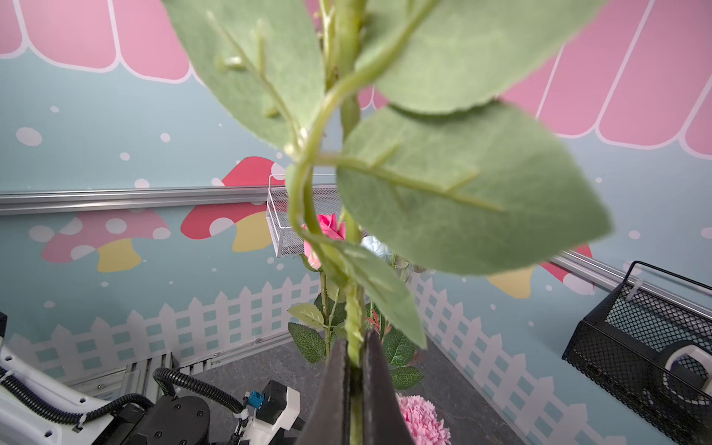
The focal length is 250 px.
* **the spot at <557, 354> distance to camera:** 55.2 centimeters
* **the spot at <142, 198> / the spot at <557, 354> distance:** 92.7 centimeters
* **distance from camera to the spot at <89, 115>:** 42.7 centimeters
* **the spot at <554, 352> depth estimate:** 55.5 centimeters
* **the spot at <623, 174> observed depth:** 44.3 centimeters
